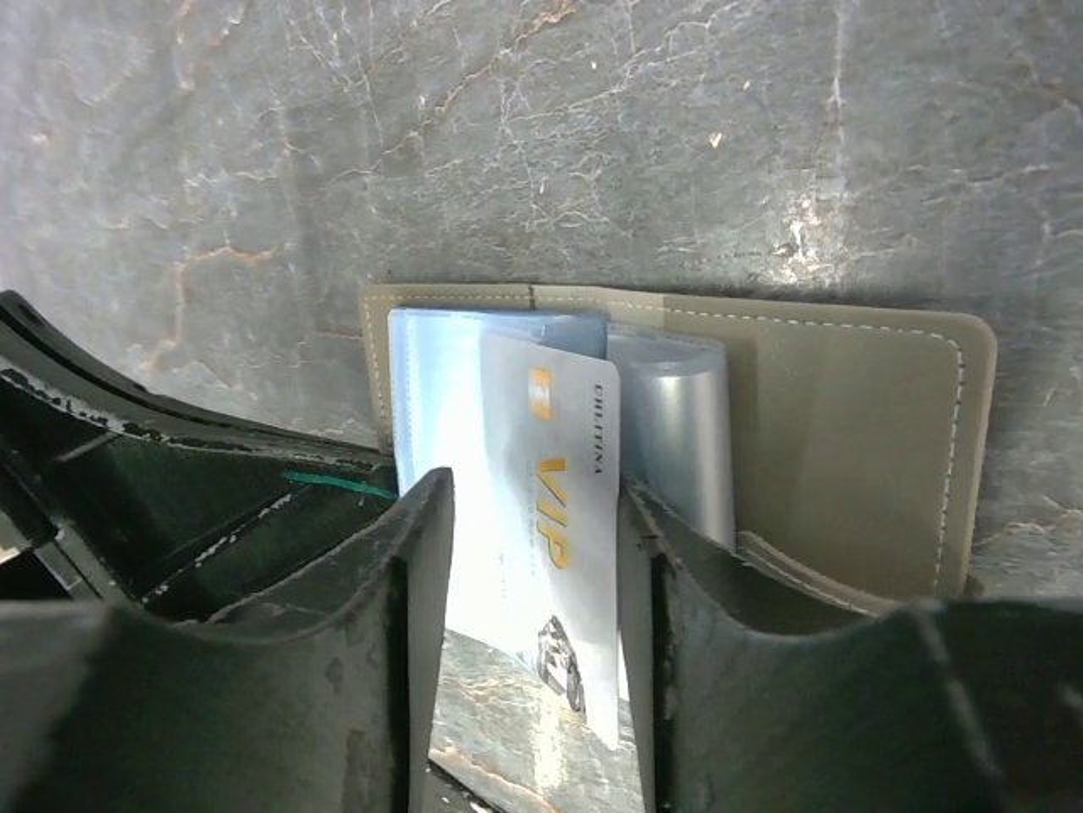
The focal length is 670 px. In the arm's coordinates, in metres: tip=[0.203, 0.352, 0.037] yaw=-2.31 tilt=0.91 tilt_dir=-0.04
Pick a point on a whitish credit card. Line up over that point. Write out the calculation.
Whitish credit card: pixel (550, 492)
Where the gripper would land: (536, 484)
Error right in the picture ≈ 0.004 m
Error up in the picture ≈ -0.002 m
Picture right, in the arm's axes = (cos(yaw), sin(yaw)) = (cos(-2.31), sin(-2.31)) = (-0.674, -0.739)
Picture up, in the arm's axes = (-sin(yaw), cos(yaw)) = (0.739, -0.674)
Move = error right · picture right + error up · picture up = 0.004 · (-0.674, -0.739) + (-0.002) · (0.739, -0.674) = (-0.004, -0.002) m
New position = tip + move = (0.203, 0.352) + (-0.004, -0.002) = (0.199, 0.350) m
Length of the move = √((-0.004)² + (-0.002)²) = 0.004 m
Already lined up (within 0.02 m)? 0.004 < 0.02, so yes
